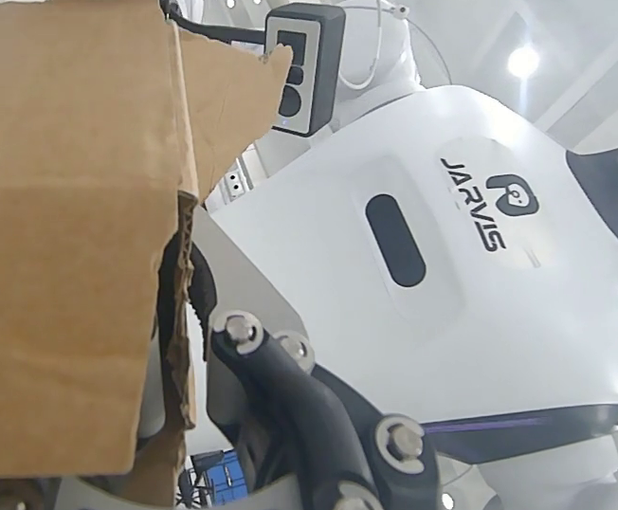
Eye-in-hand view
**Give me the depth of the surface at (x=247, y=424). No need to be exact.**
4 in

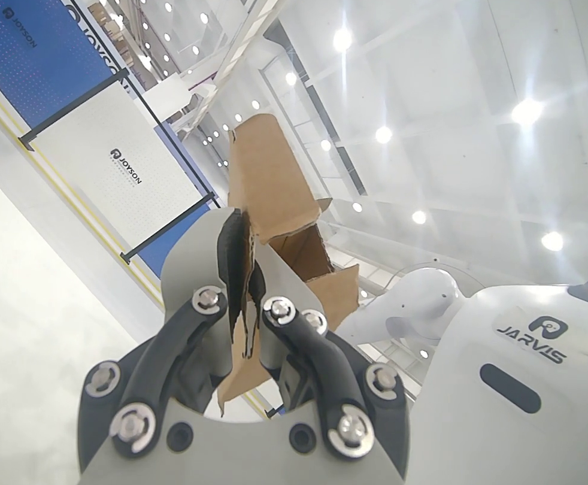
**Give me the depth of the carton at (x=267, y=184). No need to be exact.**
4 in

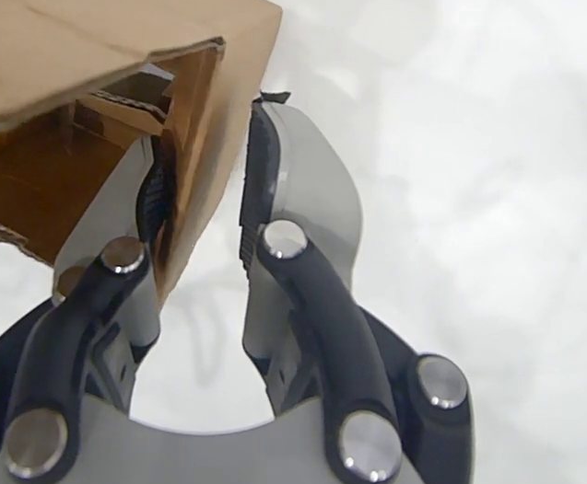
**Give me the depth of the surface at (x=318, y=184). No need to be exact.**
4 in

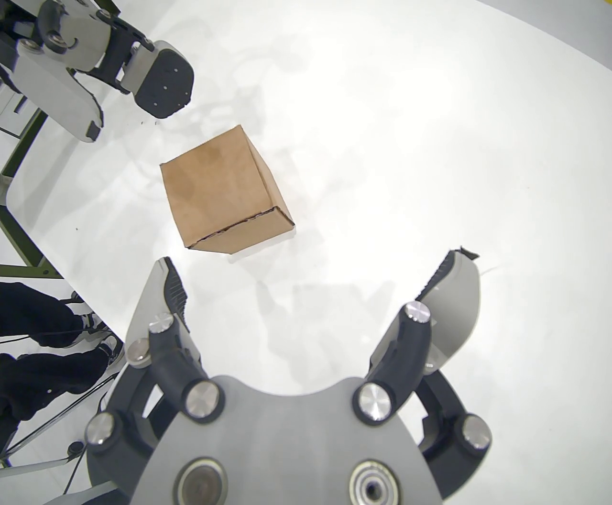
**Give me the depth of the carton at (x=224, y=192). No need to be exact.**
7 in

